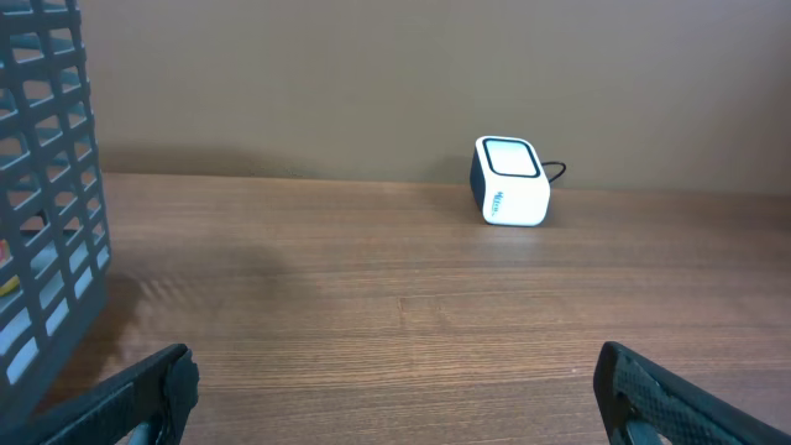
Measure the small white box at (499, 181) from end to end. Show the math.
True size ≈ 10.6 cm
Opposite edges: (470, 181), (548, 181)
Apparent size = 548 - 470 = 78 px
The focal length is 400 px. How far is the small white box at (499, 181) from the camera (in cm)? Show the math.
Distance from the camera = focal length × true size / apparent size = 400 × 10.6 / 78 = 54.4 cm
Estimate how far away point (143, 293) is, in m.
0.364
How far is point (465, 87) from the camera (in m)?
0.596
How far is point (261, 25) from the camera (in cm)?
52.5
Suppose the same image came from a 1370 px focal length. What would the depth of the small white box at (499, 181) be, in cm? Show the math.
Distance from the camera = focal length × true size / apparent size = 1370 × 10.6 / 78 = 186.2 cm
